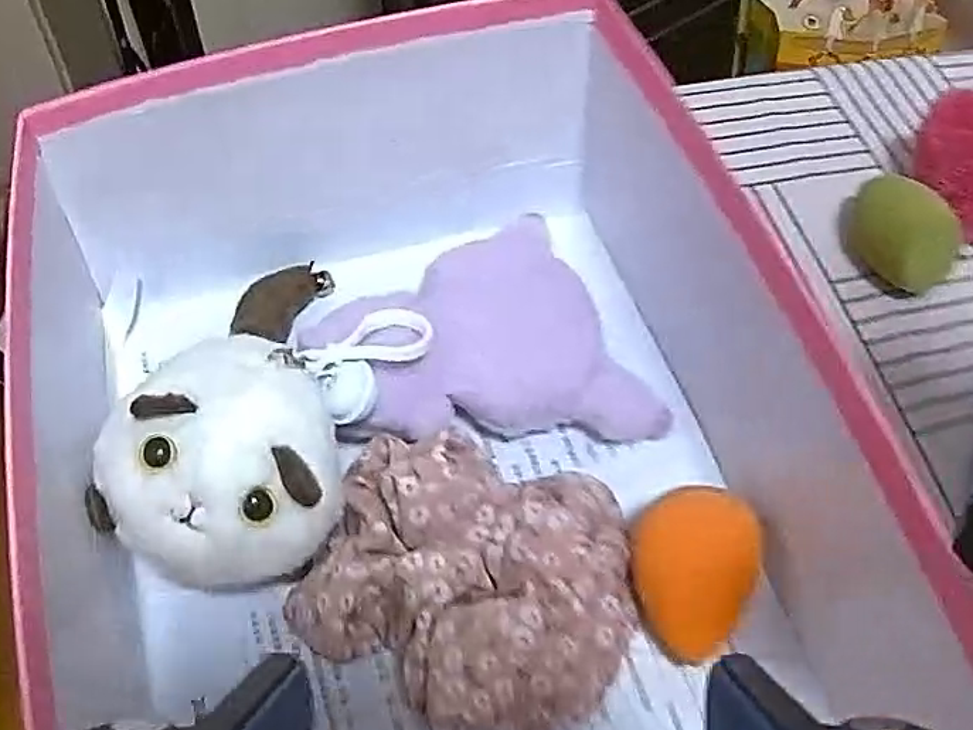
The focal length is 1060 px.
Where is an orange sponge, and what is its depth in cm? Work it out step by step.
Pixel: (693, 566)
Opposite edges: (696, 486), (696, 666)
Apparent size = 666 - 486 = 180 px
Real size ~ 5.4 cm
Distance = focal length * real size / apparent size = 1060 * 5.4 / 180 = 31.8 cm
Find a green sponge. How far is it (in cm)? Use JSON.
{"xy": [904, 233], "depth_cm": 38.2}
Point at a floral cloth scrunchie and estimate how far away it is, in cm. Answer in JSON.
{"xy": [487, 576], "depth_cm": 29.9}
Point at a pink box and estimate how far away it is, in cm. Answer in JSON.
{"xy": [817, 501], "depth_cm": 27.9}
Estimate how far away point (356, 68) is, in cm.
33.9
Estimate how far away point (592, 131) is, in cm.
37.6
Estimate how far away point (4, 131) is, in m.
1.19
